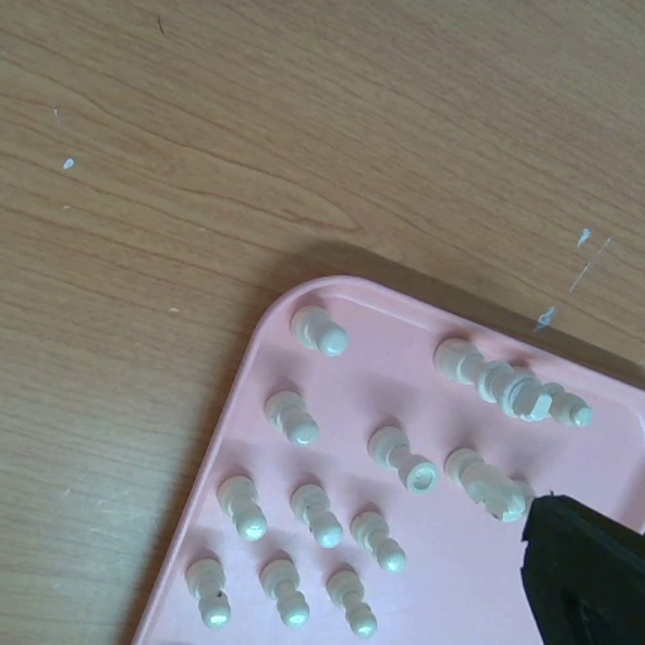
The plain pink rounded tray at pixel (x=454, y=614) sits 23.4 cm from the gripper's fingertips.
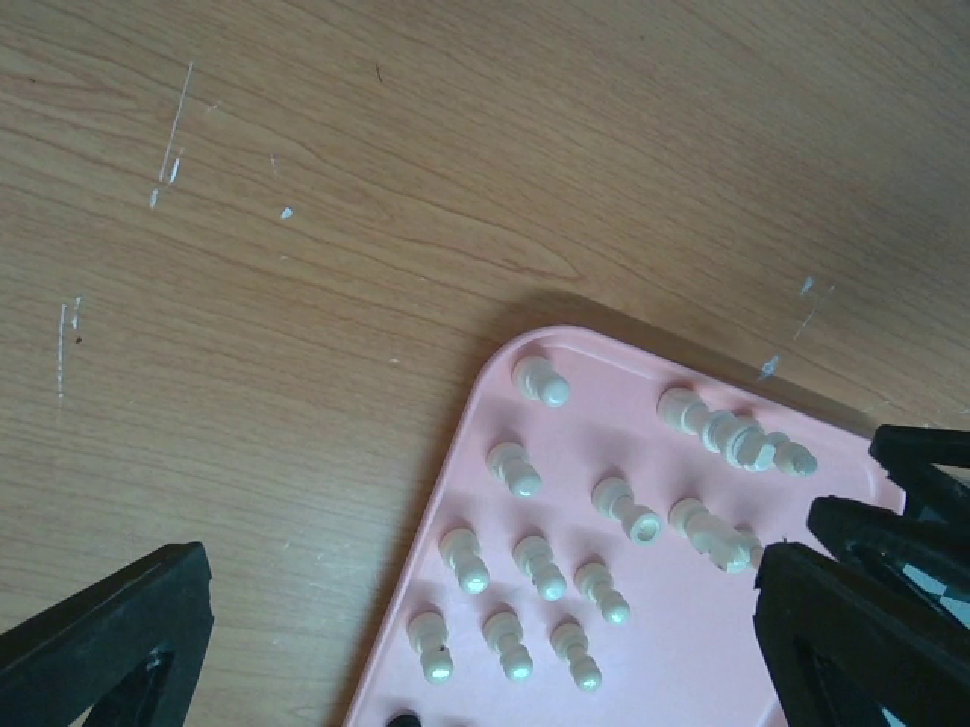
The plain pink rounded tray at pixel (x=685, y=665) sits 23.5 cm from the gripper's fingertips.
